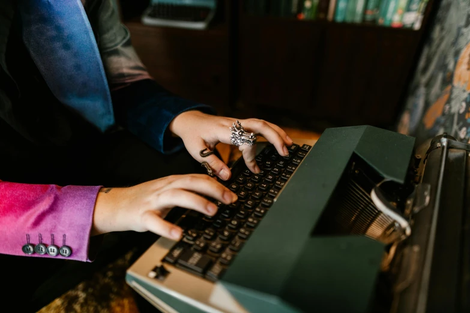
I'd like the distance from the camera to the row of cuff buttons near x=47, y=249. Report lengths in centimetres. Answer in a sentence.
In this image, the depth of the row of cuff buttons near x=47, y=249 is roughly 53.5 centimetres.
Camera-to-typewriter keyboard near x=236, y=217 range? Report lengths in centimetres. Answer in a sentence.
From the viewpoint of this photo, the typewriter keyboard near x=236, y=217 is 51.3 centimetres away.
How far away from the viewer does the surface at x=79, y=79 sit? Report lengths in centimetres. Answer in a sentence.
The z-distance from the camera to the surface at x=79, y=79 is 71.3 centimetres.
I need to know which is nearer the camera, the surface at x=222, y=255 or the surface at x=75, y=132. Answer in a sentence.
In the depth comparison of the surface at x=222, y=255 and the surface at x=75, y=132, the closer one is the surface at x=222, y=255.
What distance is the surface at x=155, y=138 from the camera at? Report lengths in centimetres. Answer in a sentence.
The camera depth at the surface at x=155, y=138 is 74.1 centimetres.
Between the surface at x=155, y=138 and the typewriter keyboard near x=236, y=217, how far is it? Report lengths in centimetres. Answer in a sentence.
The typewriter keyboard near x=236, y=217 and the surface at x=155, y=138 sit about 29.6 centimetres from each other.
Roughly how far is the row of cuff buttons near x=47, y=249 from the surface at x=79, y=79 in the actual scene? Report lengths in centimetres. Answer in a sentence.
A string stretched from the row of cuff buttons near x=47, y=249 to the surface at x=79, y=79 would measure 32.1 centimetres.
